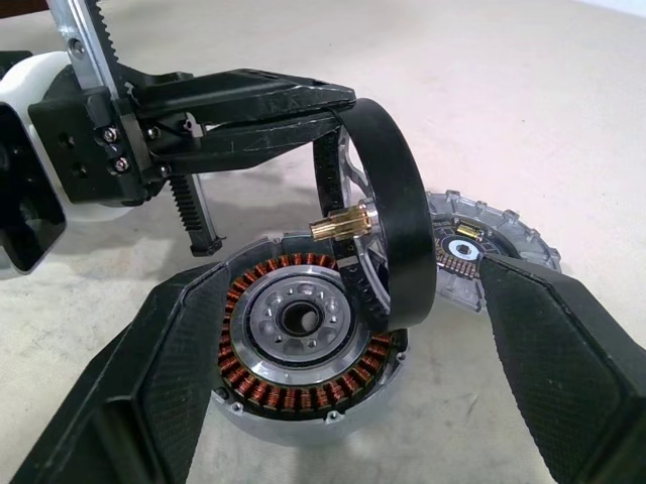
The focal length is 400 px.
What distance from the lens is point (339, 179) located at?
5.48 inches

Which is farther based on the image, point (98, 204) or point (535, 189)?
point (535, 189)

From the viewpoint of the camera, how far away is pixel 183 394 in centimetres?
6.9

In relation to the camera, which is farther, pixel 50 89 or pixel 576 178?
pixel 576 178

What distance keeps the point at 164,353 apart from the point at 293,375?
0.236 feet

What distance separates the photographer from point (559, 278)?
76 mm

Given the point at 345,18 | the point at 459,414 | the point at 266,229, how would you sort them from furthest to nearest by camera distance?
the point at 345,18 → the point at 266,229 → the point at 459,414

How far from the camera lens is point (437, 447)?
0.440ft

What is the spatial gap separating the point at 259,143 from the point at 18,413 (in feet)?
0.423

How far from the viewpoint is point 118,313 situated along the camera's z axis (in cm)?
16.7

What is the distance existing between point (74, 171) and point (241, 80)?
2.28 inches

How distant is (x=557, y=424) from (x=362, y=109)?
0.088 metres

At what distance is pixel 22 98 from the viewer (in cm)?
11.6

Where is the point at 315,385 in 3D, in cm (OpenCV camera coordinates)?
(-0.1, 4.6, 12.7)

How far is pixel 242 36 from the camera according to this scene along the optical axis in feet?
1.163

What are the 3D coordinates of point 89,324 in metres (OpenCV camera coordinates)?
(-0.095, 0.034, 0.163)

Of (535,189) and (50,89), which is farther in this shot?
(535,189)

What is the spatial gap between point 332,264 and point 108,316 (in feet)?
0.316

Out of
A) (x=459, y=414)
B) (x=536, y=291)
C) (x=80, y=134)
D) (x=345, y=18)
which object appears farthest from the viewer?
(x=345, y=18)

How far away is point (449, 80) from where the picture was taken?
302 millimetres

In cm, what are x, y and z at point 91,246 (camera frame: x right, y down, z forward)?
(-11.1, 0.3, 19.3)

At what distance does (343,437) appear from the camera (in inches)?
5.41

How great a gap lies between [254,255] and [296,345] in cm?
4.4
